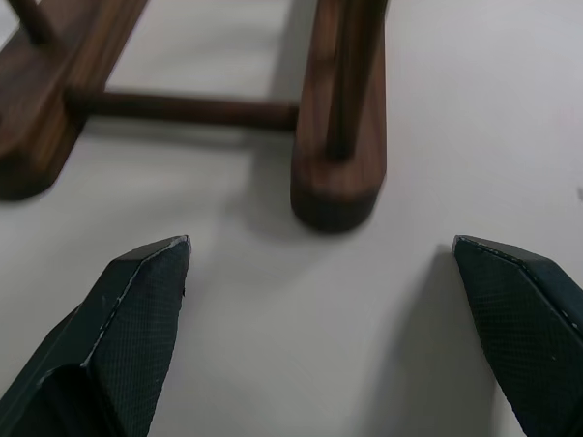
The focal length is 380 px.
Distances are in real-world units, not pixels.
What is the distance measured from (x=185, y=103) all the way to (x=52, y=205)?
0.047 meters

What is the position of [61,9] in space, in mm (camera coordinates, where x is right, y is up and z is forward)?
(-81, 73, 130)

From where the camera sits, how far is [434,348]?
8.9cm

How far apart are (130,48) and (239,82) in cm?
4.9

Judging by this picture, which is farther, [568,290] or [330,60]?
[330,60]

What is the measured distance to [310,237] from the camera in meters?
0.101

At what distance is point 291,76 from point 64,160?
0.079 metres

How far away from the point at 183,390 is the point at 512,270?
0.072 metres

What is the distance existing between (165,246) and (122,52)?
3.67 inches

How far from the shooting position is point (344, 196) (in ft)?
0.294

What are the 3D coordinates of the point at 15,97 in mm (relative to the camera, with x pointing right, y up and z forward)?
(-79, 35, 106)

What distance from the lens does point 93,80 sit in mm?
123

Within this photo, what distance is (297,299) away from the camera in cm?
9.3

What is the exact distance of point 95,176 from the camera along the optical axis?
11.0cm

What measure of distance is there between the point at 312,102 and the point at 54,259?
3.08 inches

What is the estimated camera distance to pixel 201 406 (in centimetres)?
7.9

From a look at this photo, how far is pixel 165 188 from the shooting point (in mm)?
107

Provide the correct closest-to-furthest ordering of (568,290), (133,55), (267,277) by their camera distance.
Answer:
1. (568,290)
2. (267,277)
3. (133,55)

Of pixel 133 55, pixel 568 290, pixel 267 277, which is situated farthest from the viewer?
pixel 133 55

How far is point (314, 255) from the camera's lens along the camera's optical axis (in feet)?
0.323

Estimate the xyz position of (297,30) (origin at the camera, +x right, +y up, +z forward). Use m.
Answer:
(0.002, 0.073, 0.146)

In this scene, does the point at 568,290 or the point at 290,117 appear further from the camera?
the point at 290,117

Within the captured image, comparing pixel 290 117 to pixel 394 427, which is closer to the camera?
pixel 394 427
